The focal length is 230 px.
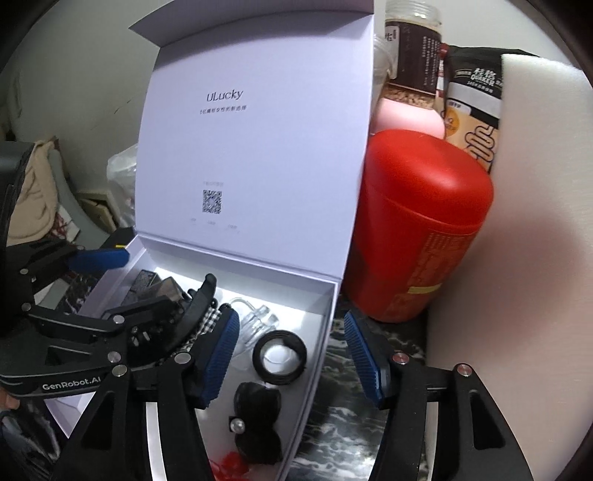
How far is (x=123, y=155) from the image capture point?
199mm

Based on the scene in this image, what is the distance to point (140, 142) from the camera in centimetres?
17.9

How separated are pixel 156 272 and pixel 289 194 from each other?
195mm

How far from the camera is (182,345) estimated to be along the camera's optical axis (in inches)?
6.29

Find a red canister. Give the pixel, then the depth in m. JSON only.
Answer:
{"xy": [418, 229], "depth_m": 0.117}

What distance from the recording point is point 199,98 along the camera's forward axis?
0.15 meters

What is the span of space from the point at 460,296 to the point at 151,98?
1.114 ft

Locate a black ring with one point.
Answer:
(280,357)

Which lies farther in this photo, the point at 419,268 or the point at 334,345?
the point at 334,345

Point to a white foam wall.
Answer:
[519, 259]

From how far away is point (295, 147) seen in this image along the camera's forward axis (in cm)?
14.4

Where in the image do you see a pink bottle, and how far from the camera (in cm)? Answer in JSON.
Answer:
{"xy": [408, 114], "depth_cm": 16.0}

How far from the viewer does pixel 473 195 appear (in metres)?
0.10

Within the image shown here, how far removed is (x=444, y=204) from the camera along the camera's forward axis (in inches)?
3.97

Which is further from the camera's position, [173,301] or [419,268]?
[173,301]

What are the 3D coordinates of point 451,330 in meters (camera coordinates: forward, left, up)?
(0.141, -0.126, -0.062)

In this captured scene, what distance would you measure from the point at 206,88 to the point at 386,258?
197mm

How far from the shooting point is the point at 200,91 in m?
0.15

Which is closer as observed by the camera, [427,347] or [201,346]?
[201,346]

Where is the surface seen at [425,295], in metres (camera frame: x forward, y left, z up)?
(0.158, -0.106, -0.034)

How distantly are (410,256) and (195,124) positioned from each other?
0.19 metres
